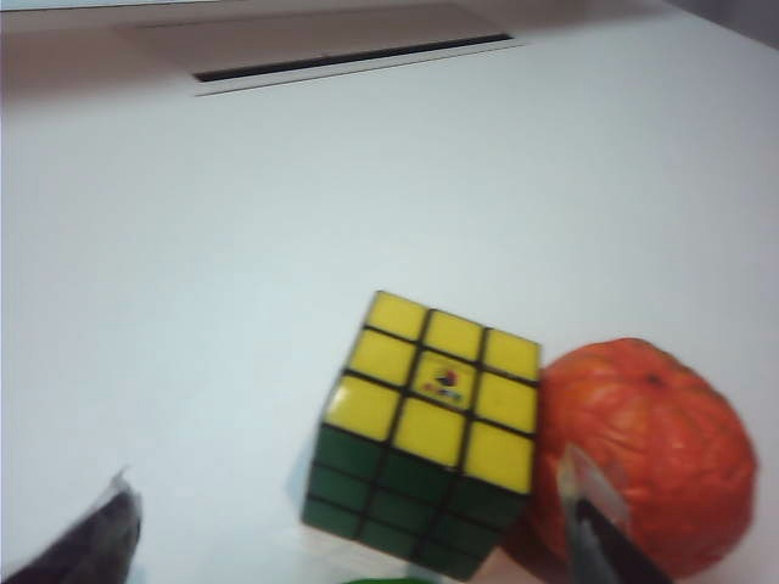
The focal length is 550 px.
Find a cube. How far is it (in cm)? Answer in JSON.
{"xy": [420, 477], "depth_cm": 14.3}
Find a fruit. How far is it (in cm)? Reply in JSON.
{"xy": [666, 438], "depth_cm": 14.7}
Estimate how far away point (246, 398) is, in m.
0.208
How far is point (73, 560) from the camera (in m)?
0.077
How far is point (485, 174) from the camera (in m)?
0.371
